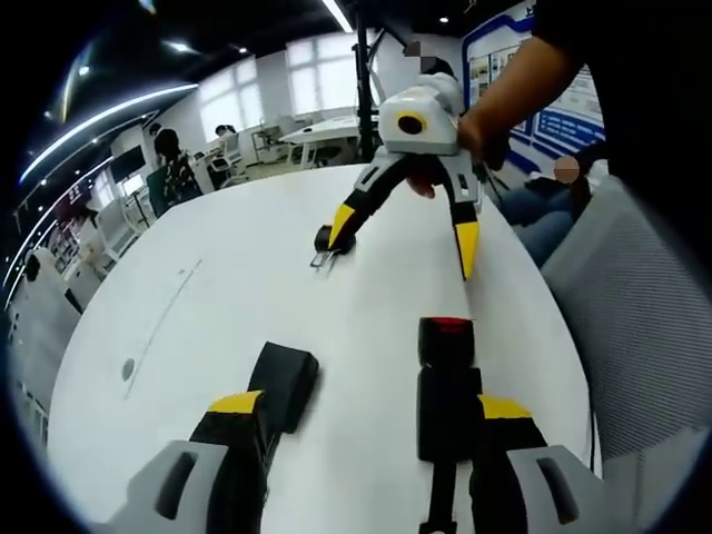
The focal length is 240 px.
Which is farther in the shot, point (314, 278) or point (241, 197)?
point (241, 197)

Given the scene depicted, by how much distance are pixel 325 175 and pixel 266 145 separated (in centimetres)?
407.8

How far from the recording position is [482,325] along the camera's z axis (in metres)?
0.223

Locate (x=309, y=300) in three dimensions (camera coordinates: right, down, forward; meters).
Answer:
(-0.068, 0.016, 0.269)

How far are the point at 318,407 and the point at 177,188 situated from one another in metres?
2.823

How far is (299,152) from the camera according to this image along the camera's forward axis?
200.3cm

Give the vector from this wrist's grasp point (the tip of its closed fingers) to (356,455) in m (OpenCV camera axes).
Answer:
(-0.012, 0.073, 0.034)

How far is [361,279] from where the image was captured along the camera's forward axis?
0.936 feet

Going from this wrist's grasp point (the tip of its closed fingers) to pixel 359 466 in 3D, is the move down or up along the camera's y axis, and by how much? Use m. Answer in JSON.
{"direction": "down", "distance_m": 0.079}

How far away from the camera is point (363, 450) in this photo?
0.152m

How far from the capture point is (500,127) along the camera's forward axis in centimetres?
20.5

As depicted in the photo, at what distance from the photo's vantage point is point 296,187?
556 millimetres

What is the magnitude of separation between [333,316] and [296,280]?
8.2 cm

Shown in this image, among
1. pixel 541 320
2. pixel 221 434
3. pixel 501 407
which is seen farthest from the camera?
pixel 541 320

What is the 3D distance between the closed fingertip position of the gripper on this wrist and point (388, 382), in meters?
0.083

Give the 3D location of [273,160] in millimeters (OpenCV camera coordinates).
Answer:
(-1758, -2341, 3669)

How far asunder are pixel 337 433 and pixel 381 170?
252 millimetres

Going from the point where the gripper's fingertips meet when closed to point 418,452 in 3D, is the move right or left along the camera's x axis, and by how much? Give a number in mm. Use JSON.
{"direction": "right", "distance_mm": 33}

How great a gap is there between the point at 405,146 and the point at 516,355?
9.37 inches

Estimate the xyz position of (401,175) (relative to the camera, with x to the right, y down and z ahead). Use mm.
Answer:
(36, -121, 233)

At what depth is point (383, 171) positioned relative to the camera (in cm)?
22.5

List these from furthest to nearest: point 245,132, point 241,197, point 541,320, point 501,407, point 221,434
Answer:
point 245,132 → point 241,197 → point 541,320 → point 501,407 → point 221,434

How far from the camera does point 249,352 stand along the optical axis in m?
0.224

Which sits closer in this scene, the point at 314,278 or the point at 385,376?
the point at 385,376

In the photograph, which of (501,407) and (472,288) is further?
(472,288)

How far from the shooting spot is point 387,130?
0.635 feet

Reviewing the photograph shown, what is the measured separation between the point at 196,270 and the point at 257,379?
29.7 cm
